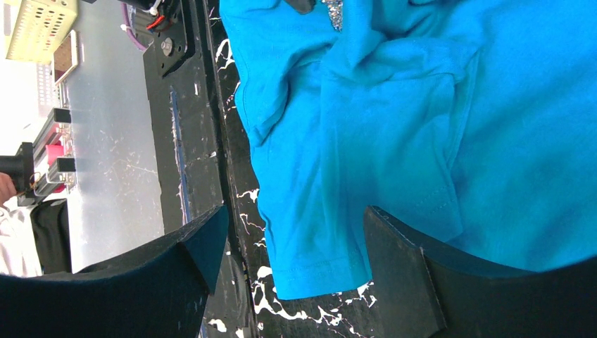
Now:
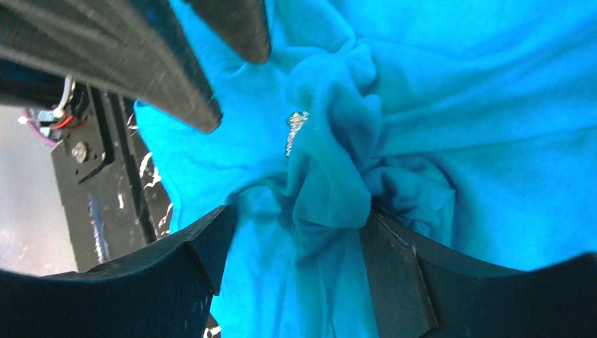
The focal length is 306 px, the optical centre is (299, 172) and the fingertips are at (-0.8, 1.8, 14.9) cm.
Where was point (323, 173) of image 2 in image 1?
out of view
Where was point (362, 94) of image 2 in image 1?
out of view
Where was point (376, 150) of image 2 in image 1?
out of view
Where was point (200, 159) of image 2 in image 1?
[269, 35]
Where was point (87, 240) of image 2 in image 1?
[165, 124]
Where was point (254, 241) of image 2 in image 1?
[306, 110]
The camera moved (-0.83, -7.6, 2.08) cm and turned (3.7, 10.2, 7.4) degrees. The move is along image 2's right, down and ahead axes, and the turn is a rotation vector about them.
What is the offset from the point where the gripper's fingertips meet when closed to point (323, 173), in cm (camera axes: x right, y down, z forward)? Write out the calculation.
In image 1: out of view, so can't triangulate
Depth by eye ~ 12.0 cm
Right of the camera = (x - centre x) * depth / focal length = (323 - 299) * 12.0 / 306 = 0.9 cm
Down from the camera = (y - centre y) * depth / focal length = (173 - 172) * 12.0 / 306 = 0.0 cm
From the fingertips = (right, down, depth) - fingertips = (0.9, 0.0, 12.0) - (-0.8, 1.8, 14.9) = (1.7, -1.8, -2.9) cm
Between the fingers? no
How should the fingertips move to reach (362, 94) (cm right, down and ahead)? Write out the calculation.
In image 1: out of view, so can't triangulate
Depth by eye ~ 13.2 cm
Right of the camera = (x - centre x) * depth / focal length = (362 - 299) * 13.2 / 306 = 2.7 cm
Down from the camera = (y - centre y) * depth / focal length = (94 - 172) * 13.2 / 306 = -3.4 cm
From the fingertips = (right, down, depth) - fingertips = (2.7, -3.4, 13.2) - (-0.8, 1.8, 14.9) = (3.5, -5.2, -1.7) cm
Between the fingers? no
